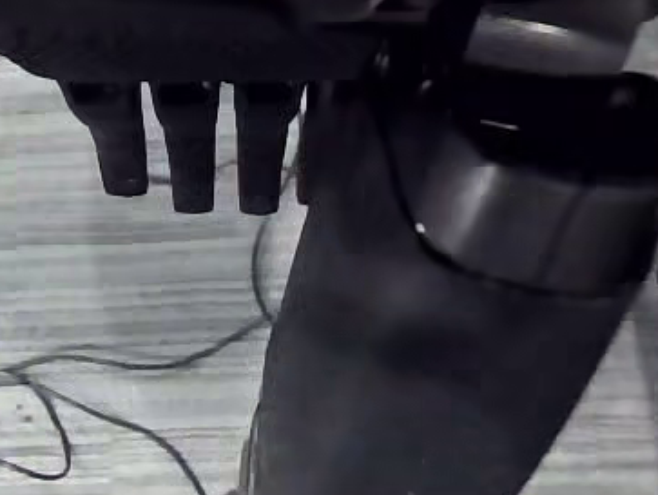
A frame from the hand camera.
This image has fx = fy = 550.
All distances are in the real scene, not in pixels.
The distance of point (53,118) from point (8,28) is about 31 inches.
Given point (535,164) and point (597,417), the farther one from the lens is point (597,417).
Point (8,28) sits 2 inches from the camera.
